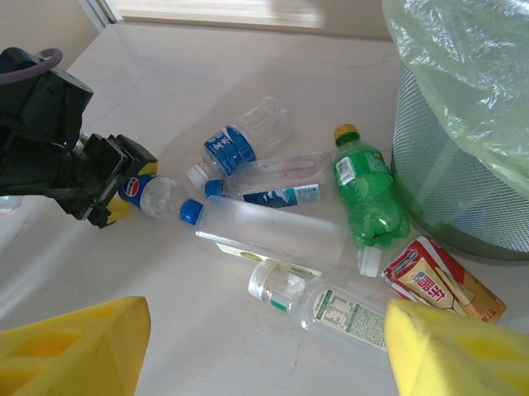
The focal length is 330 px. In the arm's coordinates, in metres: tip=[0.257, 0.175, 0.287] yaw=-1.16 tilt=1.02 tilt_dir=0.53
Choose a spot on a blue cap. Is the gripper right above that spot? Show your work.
Blue cap: at (192, 208)
Where the gripper would land: (318, 369)
Offset right in the picture: about -0.141 m
Offset up in the picture: about 0.179 m
Picture right, in the arm's axes = (cos(yaw), sin(yaw)) = (cos(-1.16), sin(-1.16)) = (0.399, -0.917)
Picture up, in the arm's axes = (-sin(yaw), cos(yaw)) = (0.917, 0.399)
Move = offset right * picture right + offset up * picture up = -0.141 * (0.399, -0.917) + 0.179 * (0.917, 0.399) = (0.108, 0.201) m
New position = tip + move = (0.257, 0.175) + (0.108, 0.201) = (0.365, 0.376) m
Length of the move = sqrt(0.108^2 + 0.201^2) = 0.228 m
Lined up (within 0.02 m)? 0.228 >= 0.02, so no
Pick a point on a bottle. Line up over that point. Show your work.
Bottle: at (377, 216)
Where the gripper would land: (318, 369)
Offset right in the picture: about 0.074 m
Offset up in the picture: about 0.138 m
Picture right, in the arm's axes = (cos(yaw), sin(yaw)) = (cos(-1.16), sin(-1.16)) = (0.399, -0.917)
Picture up, in the arm's axes = (-sin(yaw), cos(yaw)) = (0.917, 0.399)
Move = offset right * picture right + offset up * picture up = 0.074 * (0.399, -0.917) + 0.138 * (0.917, 0.399) = (0.156, -0.013) m
New position = tip + move = (0.257, 0.175) + (0.156, -0.013) = (0.413, 0.162) m
Length of the move = sqrt(0.156^2 + (-0.013)^2) = 0.157 m
Lined up to begin with (within 0.02 m)? 0.157 >= 0.02, so no
